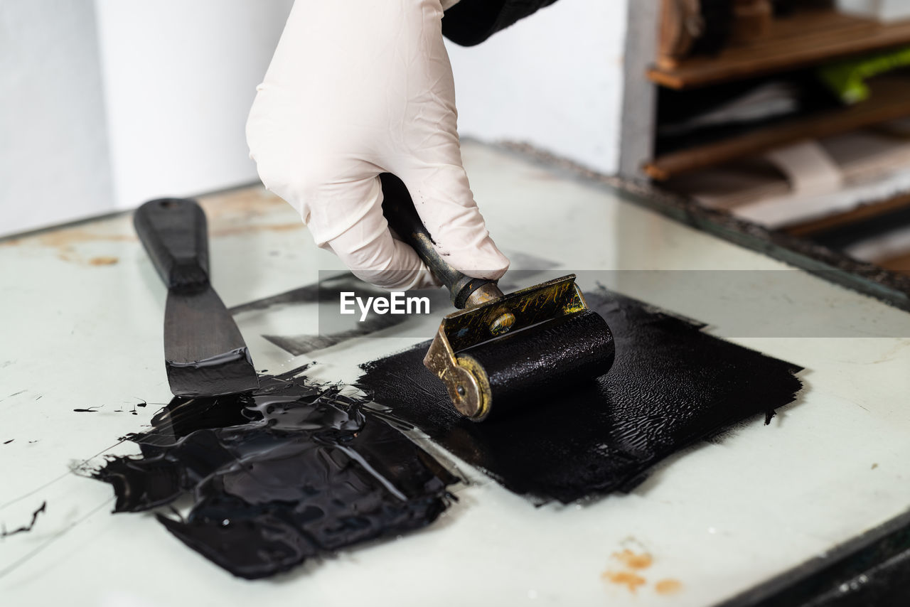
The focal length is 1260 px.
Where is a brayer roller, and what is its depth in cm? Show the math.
Location: (503, 330)
Endpoints: (383, 211), (572, 384)
Size in the image = √((572 - 383)² + (384 - 211)²) = 256 px
Actual size ≈ 11.6 cm
Distance from the camera = focal length × actual size / size in the image = 1260 × 11.6 / 256 = 57.1 cm
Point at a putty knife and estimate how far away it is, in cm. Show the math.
Location: (193, 304)
Endpoints: (162, 198), (220, 393)
Size in the image = √((220 - 162)² + (393 - 198)²) = 203 px
Actual size ≈ 10.4 cm
Distance from the camera = focal length × actual size / size in the image = 1260 × 10.4 / 203 = 64.6 cm
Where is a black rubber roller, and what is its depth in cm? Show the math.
Location: (540, 360)
Endpoints: (477, 379), (611, 337)
Size in the image = √((611 - 477)² + (379 - 337)²) = 140 px
Actual size ≈ 6.3 cm
Distance from the camera = focal length × actual size / size in the image = 1260 × 6.3 / 140 = 56.7 cm
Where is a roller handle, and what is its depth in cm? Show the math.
Location: (423, 240)
Endpoints: (379, 177), (467, 304)
Size in the image = √((467 - 379)² + (304 - 177)²) = 155 px
Actual size ≈ 7.6 cm
Distance from the camera = focal length × actual size / size in the image = 1260 × 7.6 / 155 = 61.8 cm
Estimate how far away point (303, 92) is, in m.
0.592
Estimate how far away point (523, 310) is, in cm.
58.2
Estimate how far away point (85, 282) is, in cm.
72.5
